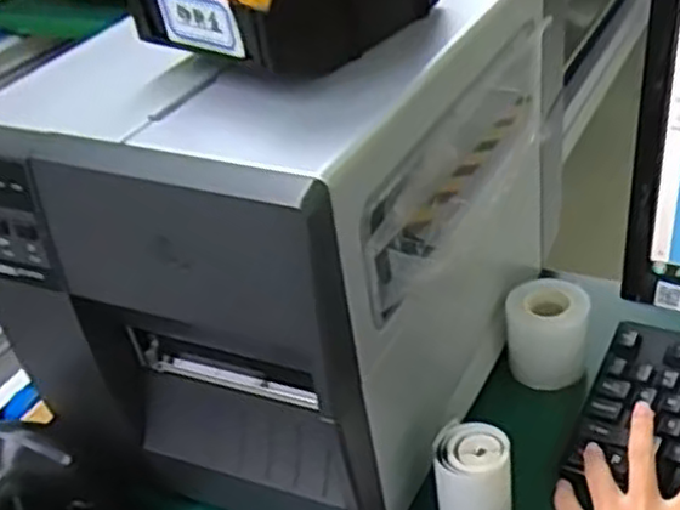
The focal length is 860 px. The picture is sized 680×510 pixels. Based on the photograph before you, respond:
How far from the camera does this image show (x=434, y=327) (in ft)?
1.80

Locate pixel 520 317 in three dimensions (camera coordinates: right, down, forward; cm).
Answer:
(14.0, 4.9, 64.2)

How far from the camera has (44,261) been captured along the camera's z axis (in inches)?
19.20

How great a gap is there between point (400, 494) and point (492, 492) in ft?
0.21

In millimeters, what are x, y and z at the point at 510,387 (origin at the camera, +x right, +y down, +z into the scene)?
(133, 103, 643)

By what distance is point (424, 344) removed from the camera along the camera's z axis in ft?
1.75

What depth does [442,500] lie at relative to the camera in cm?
51.6

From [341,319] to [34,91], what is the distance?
0.744 ft

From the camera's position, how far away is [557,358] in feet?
2.08

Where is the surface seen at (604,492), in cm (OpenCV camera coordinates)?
(16.0, 14.4, 48.9)

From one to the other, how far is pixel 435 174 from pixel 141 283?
0.571 ft

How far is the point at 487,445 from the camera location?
50.2 centimetres

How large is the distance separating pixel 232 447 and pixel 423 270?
6.44 inches

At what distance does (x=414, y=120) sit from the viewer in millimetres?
470

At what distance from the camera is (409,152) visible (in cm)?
46.7

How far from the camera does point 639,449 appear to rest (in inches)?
19.58
